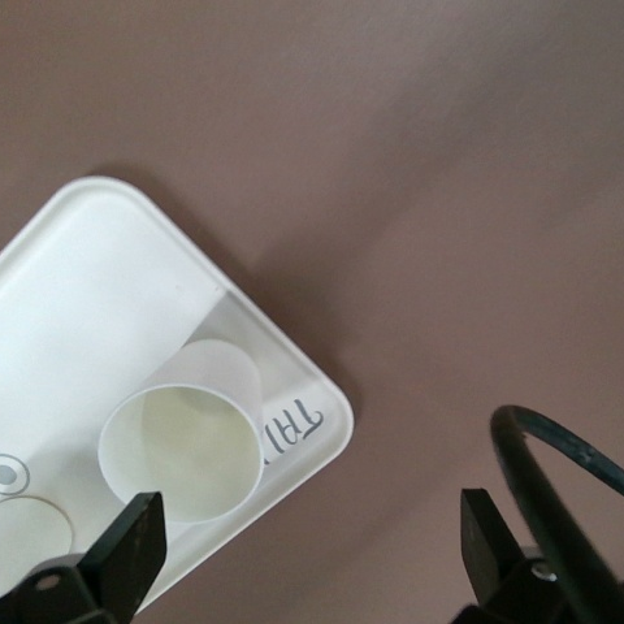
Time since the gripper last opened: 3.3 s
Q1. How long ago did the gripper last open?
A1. 3.3 seconds ago

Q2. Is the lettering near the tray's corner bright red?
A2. No, the lettering is grey.

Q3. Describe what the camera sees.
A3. A white tray with rounded corners lies on a plain brownish surface, with a white cup and a round white item on it. Black gripper fingers come in from the bottom of the view, and a black cable loops in at the lower right.

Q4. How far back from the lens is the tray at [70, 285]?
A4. 11.3 in

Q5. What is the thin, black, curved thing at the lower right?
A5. It looks like a black cable.

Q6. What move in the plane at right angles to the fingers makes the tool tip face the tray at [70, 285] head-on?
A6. 5.7 in left; 2.4 in up

